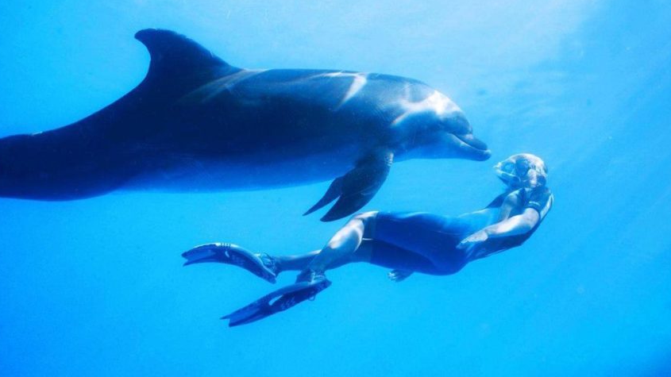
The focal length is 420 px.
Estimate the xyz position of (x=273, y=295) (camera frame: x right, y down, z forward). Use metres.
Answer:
(-0.49, 0.85, 3.40)

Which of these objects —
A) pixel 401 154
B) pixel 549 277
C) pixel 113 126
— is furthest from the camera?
pixel 549 277

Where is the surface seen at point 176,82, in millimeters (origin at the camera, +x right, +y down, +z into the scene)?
(-1440, -960, 3866)

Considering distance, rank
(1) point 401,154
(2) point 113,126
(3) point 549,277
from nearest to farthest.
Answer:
(2) point 113,126 < (1) point 401,154 < (3) point 549,277

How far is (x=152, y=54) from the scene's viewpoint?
3962mm

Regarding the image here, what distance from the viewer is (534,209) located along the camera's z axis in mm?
4968

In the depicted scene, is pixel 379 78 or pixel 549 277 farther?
pixel 549 277

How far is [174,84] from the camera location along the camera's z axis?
152 inches

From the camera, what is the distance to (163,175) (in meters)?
3.99

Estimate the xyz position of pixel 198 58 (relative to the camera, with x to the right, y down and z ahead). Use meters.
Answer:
(-1.31, -1.24, 4.04)

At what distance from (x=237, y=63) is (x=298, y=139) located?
11.2 metres

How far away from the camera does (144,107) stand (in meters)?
3.66

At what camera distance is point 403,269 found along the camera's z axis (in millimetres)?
5222

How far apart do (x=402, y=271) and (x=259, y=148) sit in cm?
273

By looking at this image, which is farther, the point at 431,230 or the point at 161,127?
the point at 431,230

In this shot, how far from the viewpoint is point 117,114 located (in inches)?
142

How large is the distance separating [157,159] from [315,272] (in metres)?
1.72

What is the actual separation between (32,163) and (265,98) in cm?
202

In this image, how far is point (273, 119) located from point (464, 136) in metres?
2.60

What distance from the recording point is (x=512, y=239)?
16.1 feet

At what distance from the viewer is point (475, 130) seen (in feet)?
65.2

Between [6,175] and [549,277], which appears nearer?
[6,175]

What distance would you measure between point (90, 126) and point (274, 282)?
2222 mm
